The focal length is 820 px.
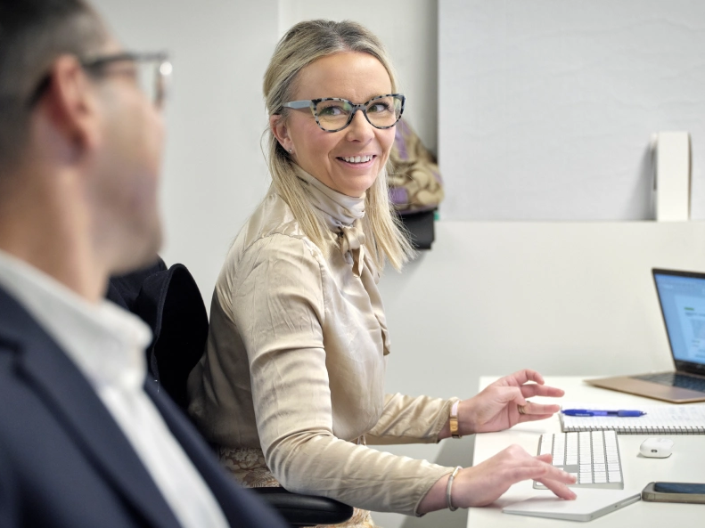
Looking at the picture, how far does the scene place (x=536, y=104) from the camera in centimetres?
251

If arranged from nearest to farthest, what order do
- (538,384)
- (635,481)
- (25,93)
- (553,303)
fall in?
(25,93), (635,481), (538,384), (553,303)

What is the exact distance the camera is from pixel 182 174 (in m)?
2.58

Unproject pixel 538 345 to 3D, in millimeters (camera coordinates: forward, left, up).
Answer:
(2489, -566, -249)

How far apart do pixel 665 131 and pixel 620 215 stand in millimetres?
284

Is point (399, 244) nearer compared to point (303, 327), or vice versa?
point (303, 327)

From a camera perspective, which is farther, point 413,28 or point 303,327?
point 413,28

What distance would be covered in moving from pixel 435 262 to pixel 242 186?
643 mm

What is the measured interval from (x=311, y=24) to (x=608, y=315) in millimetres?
1365

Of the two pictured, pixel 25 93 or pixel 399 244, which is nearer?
pixel 25 93

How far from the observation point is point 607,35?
2.47 m

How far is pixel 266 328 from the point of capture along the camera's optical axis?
1.31m

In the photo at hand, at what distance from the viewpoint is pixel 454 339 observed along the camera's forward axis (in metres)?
2.52

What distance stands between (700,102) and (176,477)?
2283 mm

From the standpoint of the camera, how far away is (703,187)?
8.07 ft

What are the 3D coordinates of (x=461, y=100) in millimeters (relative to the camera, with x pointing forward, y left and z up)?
(2532, -336, 507)

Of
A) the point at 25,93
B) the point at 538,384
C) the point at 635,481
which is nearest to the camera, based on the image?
the point at 25,93

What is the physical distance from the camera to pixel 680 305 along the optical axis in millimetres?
2117

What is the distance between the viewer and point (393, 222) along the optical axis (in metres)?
1.95

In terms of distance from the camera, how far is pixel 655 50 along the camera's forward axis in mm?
2458

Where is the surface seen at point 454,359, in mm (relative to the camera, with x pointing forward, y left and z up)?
(2527, -313, -294)

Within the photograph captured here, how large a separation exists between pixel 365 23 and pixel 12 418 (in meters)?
2.34

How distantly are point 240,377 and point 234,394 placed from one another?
0.12ft
